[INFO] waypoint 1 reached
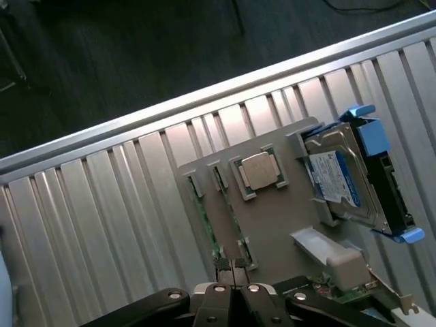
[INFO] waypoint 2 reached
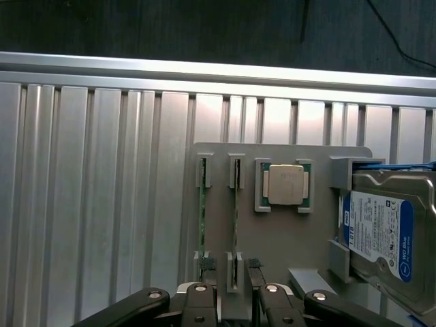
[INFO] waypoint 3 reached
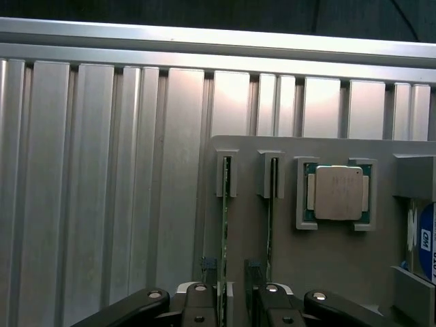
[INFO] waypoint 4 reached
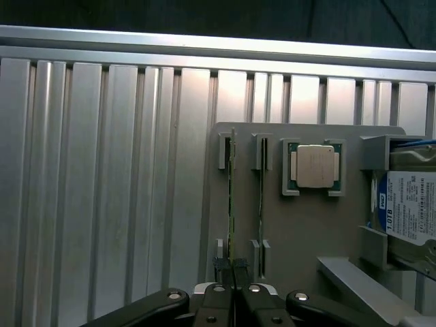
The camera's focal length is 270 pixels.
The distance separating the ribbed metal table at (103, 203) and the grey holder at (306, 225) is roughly 22.0 centimeters.
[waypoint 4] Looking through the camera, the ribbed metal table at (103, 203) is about 29.0 centimeters away.
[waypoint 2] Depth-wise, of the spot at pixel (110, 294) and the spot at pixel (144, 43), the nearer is the spot at pixel (110, 294).
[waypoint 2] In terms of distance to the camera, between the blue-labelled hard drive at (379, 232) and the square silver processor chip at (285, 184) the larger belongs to the square silver processor chip.
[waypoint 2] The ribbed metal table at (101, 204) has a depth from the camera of 31.0 centimeters.
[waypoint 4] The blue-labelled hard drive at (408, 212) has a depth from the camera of 22.3 centimeters.
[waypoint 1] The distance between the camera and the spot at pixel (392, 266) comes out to 37.2 centimeters.
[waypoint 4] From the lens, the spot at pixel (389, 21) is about 116.3 centimeters away.
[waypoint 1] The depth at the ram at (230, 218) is 36.8 centimeters.
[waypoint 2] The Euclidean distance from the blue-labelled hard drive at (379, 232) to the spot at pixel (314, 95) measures 16.7 centimeters.
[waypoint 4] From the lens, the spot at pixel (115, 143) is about 29.1 centimeters away.
